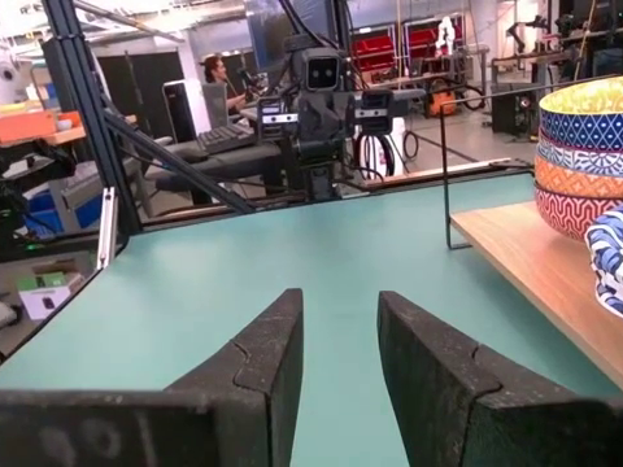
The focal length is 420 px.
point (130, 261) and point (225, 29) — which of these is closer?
point (130, 261)

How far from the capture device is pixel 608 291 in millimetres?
259

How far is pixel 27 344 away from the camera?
0.471 metres

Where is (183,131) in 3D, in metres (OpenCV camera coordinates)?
(-0.611, -0.486, 2.009)

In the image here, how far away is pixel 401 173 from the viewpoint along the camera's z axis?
0.920 metres

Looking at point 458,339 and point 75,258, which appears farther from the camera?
point 75,258

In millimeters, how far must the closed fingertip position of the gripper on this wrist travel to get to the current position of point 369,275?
407

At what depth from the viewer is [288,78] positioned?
63.1 cm

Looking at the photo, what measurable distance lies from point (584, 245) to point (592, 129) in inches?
4.82

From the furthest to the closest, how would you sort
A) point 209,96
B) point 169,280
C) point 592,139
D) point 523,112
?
point 523,112 > point 209,96 > point 169,280 > point 592,139

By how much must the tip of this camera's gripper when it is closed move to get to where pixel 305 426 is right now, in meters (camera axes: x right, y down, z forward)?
(-0.013, 0.123, 0.202)

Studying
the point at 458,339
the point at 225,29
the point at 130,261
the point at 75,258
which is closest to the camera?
the point at 458,339

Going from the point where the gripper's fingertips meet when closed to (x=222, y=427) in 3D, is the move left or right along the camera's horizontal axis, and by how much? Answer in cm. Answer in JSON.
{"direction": "left", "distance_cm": 1.7}

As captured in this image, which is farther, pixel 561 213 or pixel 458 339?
pixel 561 213

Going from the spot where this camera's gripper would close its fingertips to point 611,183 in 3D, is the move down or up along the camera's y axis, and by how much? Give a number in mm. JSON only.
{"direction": "up", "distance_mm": 60}

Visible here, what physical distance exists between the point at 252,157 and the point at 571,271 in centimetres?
91.8

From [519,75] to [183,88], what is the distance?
3889 millimetres

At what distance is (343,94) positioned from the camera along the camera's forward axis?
22.86 inches

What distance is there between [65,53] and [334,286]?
0.572 m

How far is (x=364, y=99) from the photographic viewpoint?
1.947ft

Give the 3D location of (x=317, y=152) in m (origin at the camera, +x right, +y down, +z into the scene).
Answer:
(0.010, -0.139, 0.730)

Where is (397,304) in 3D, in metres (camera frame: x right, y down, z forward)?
(0.019, 0.016, 0.094)

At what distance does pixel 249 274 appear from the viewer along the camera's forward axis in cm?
56.0

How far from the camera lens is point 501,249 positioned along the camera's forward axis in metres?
0.425

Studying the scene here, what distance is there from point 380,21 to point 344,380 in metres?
4.301

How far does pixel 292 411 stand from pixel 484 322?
35.4 cm

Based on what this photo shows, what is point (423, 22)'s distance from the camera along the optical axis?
13.659 feet
